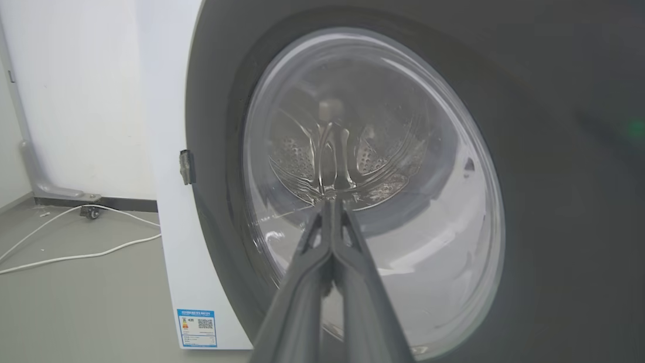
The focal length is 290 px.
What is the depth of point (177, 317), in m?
0.539
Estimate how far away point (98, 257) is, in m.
0.824
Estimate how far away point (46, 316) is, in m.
0.628
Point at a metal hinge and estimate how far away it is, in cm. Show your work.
Location: (186, 158)
Endpoints: (184, 149), (188, 184)
Span in the image = √((188 − 184)² + (184 − 149)²) = 35 px
Physical span ≈ 4.7 cm
Distance from the camera = focal length × physical span / span in the image = 290 × 4.7 / 35 = 38.9 cm
